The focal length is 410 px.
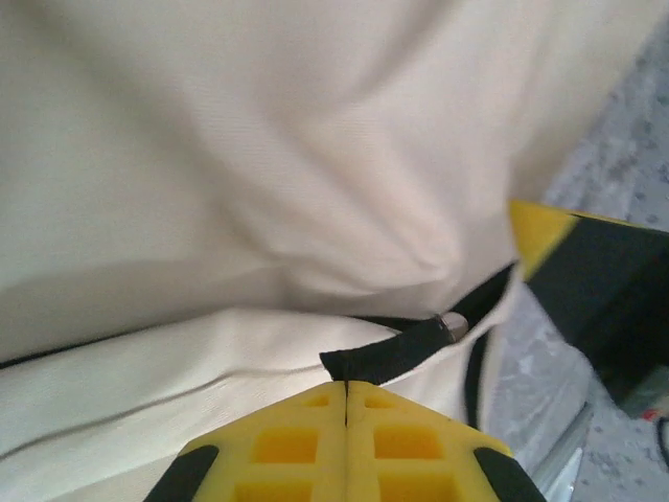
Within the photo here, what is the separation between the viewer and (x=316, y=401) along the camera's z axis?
8.1 cm

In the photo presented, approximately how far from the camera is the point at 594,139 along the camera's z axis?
33.8 centimetres

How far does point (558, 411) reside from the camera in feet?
1.62

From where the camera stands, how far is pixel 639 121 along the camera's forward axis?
0.41m

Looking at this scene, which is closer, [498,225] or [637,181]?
[498,225]

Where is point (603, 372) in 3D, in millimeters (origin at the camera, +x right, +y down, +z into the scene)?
(111, 51, 171)

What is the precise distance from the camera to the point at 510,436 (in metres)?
0.39

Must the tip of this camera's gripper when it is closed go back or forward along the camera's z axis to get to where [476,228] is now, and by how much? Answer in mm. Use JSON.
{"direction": "forward", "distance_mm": 94}

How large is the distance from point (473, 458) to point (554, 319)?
14.0cm

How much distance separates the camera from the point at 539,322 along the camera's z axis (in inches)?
14.32

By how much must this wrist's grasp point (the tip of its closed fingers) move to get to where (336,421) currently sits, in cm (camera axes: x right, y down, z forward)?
(-0.2, -0.5, -2.1)

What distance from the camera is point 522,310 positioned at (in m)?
0.33

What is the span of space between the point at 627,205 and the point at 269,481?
53.4cm

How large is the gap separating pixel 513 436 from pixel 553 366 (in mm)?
86

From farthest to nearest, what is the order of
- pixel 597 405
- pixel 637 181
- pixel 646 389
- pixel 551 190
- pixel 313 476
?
pixel 597 405, pixel 637 181, pixel 551 190, pixel 646 389, pixel 313 476

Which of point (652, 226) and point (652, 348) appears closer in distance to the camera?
point (652, 348)

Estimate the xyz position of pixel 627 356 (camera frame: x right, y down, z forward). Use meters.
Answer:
(0.117, 0.042, 0.165)

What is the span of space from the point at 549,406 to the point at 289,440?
0.48 meters

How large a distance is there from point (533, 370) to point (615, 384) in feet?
0.80

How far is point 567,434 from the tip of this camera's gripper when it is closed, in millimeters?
605

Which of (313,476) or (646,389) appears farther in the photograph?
(646,389)

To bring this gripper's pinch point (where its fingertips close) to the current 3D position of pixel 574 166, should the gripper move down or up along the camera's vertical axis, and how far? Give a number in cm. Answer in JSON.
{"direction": "up", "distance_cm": 10.3}

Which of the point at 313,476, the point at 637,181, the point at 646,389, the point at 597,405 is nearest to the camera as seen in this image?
the point at 313,476

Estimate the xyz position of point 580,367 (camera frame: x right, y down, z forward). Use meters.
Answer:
(0.304, 0.146, 0.513)

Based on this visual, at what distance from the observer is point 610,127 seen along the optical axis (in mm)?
359

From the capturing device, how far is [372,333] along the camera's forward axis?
6.49 inches
